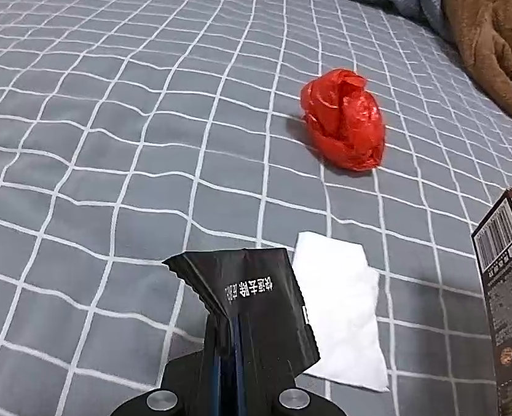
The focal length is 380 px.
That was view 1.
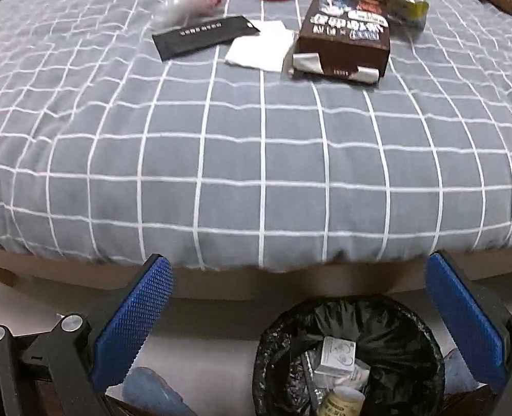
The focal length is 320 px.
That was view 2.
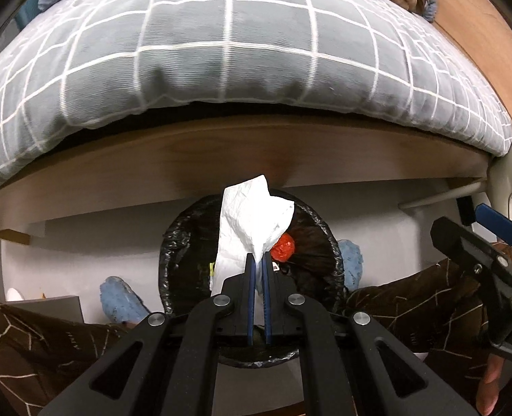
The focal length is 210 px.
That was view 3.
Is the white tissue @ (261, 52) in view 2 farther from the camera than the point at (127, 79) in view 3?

yes

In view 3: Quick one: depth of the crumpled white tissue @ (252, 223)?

0.127 m

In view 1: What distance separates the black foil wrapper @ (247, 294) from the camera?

0.134 m

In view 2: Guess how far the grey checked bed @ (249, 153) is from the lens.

0.242 m

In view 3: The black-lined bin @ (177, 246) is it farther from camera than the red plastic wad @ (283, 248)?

no

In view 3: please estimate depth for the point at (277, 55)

0.089 m

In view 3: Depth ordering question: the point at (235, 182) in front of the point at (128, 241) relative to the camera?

yes

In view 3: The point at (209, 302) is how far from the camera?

0.071 m

